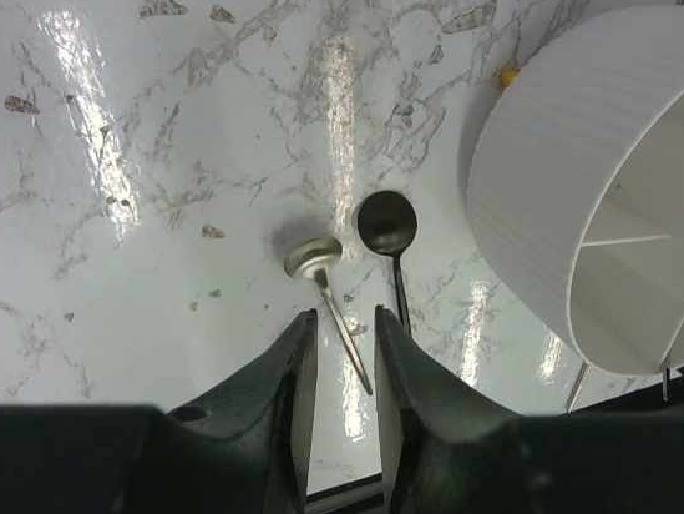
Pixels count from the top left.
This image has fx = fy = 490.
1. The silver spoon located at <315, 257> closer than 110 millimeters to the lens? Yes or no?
no
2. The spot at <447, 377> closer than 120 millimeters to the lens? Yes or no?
yes
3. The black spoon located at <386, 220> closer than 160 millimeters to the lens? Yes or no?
no
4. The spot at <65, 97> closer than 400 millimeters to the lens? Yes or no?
yes
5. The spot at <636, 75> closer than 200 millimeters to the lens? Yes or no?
yes
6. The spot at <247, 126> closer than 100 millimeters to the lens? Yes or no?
no
